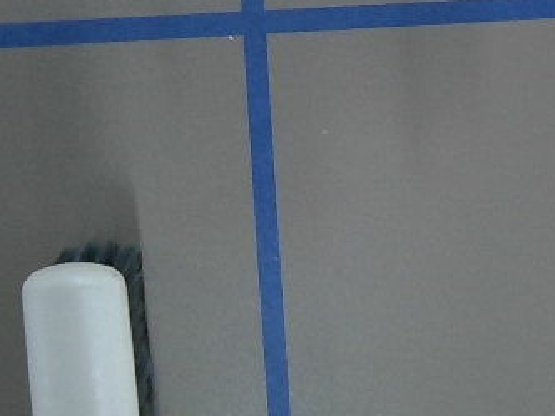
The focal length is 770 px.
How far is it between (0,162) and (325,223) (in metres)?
0.141

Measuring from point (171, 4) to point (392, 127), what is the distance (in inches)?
4.25

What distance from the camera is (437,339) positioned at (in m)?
0.346

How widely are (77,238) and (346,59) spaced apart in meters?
0.140

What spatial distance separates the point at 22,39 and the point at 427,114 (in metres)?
0.175

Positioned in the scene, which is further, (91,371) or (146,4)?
(146,4)

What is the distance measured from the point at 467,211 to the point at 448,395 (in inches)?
3.33

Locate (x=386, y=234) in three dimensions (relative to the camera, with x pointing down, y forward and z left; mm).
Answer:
(12, 342, -49)

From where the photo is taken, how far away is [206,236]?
1.116ft

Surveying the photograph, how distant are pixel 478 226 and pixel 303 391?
0.356 feet

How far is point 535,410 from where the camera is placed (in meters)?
0.350

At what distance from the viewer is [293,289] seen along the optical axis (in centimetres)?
34.3

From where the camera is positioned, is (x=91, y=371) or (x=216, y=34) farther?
(x=216, y=34)

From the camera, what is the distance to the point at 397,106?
337 millimetres

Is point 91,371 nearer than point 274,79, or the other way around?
point 91,371

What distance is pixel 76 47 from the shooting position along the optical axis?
33.1cm

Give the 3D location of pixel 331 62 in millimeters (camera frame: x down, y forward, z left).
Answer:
(-63, 334, -24)

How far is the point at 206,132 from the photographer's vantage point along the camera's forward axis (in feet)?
1.102

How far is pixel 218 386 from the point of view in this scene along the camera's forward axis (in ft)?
1.136

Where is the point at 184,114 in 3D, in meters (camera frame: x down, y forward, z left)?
(-0.040, 0.335, 0.040)

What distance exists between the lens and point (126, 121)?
13.18 inches
